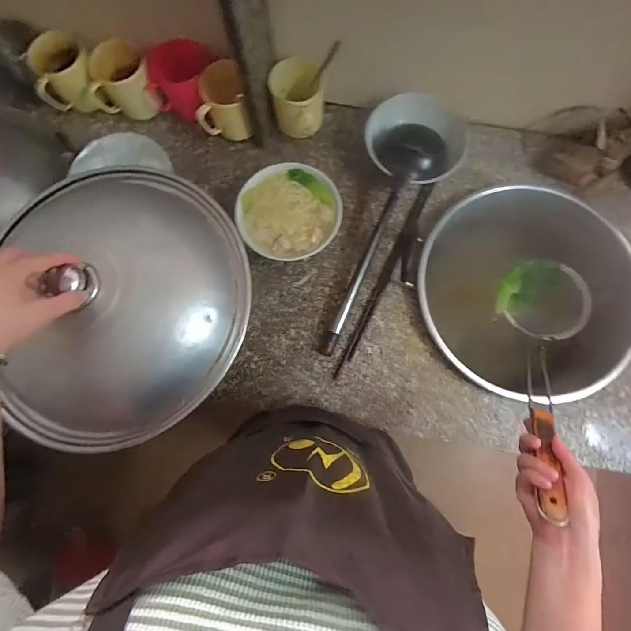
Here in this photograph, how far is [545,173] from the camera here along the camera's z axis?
0.645m

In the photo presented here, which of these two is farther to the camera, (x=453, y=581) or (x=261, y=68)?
(x=261, y=68)

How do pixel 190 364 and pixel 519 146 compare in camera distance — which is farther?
pixel 519 146

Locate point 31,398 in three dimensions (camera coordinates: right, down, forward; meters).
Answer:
(-0.359, 0.105, 0.422)

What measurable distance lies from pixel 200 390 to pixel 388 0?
73.9 cm

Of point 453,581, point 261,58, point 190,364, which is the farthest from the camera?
point 261,58

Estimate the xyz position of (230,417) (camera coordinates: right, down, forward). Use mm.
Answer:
(-149, 180, 589)

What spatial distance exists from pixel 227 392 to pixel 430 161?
55.4 centimetres

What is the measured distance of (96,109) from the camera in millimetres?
661

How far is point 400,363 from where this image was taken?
60.0 cm

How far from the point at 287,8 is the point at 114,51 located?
0.326m

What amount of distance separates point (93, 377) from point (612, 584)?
6.187 feet

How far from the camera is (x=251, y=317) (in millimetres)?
623

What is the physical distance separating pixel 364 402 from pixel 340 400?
0.042m

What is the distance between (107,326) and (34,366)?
0.097m

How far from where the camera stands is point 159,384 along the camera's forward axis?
1.451ft

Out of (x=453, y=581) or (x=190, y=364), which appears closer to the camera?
(x=453, y=581)

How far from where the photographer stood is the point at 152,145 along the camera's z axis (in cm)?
60.9

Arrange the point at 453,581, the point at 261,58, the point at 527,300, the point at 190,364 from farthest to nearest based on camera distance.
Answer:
the point at 527,300, the point at 261,58, the point at 190,364, the point at 453,581

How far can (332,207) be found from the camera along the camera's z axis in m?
0.587

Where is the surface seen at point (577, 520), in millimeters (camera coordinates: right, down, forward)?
(271, 212, 346)

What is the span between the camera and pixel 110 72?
640 millimetres

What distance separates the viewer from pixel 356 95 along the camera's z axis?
0.695m
